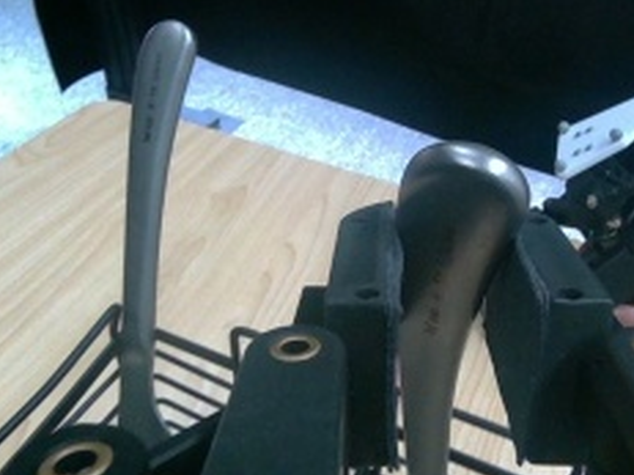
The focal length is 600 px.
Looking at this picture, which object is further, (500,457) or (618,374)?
(500,457)

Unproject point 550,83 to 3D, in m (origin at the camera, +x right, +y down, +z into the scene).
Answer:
(0.468, -0.309, 1.147)

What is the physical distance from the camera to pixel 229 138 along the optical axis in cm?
54.2

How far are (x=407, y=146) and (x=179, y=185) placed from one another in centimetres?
109.2

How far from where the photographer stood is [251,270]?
42.2 cm

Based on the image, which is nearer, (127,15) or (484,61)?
(484,61)

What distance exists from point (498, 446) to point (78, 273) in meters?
0.29

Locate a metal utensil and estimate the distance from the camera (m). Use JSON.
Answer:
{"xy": [451, 248], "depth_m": 0.093}

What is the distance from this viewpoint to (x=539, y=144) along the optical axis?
1247mm

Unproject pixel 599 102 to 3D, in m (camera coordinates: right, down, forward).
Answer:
(0.557, -0.266, 1.115)

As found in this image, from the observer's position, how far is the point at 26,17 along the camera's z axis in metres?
2.10

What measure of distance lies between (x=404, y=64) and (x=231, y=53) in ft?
1.62

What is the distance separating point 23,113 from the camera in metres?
1.67

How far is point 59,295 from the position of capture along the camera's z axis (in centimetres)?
40.1

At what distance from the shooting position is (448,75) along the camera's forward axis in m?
1.26

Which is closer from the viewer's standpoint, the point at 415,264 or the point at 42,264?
the point at 415,264

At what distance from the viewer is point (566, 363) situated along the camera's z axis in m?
0.08

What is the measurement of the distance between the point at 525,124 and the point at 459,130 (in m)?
0.16
